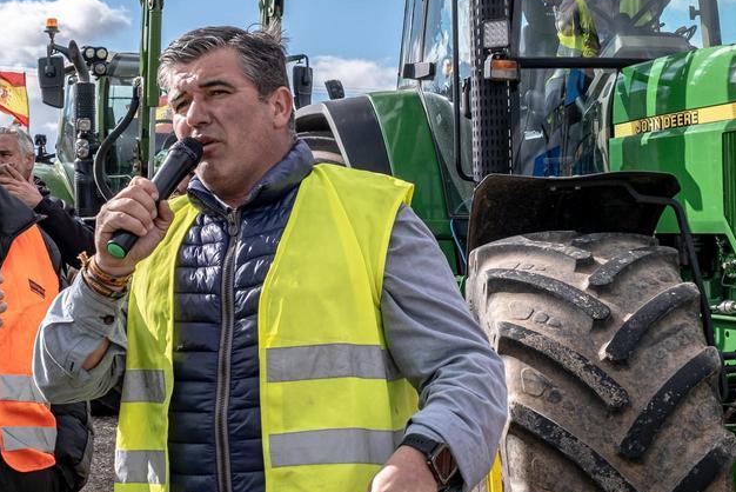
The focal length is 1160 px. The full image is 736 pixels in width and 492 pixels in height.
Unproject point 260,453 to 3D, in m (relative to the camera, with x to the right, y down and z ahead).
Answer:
(-0.20, 0.38, 2.14)

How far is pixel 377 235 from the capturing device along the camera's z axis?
2.23 meters

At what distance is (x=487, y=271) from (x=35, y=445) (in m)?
1.49

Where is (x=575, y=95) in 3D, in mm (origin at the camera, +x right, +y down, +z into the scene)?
(846, -612, 4712)

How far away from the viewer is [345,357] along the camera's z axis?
7.05ft

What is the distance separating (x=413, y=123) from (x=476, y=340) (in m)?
2.99

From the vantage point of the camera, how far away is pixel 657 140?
174 inches

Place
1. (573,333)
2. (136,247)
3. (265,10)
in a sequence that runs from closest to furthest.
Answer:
1. (136,247)
2. (573,333)
3. (265,10)

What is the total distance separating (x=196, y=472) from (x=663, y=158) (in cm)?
279

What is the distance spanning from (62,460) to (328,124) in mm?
2686

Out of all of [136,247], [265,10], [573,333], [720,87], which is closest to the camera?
[136,247]

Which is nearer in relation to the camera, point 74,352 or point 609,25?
point 74,352

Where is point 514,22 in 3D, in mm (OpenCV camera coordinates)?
(582, -886, 4574)

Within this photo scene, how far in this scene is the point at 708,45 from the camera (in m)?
4.80

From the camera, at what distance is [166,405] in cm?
220

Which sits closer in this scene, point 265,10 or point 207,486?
point 207,486

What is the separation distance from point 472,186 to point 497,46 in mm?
848

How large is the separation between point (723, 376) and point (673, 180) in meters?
0.67

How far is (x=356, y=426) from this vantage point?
213cm

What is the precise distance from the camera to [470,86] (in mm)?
4624

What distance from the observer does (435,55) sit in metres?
5.27

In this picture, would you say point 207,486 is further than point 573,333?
No

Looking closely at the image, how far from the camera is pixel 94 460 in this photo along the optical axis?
686cm
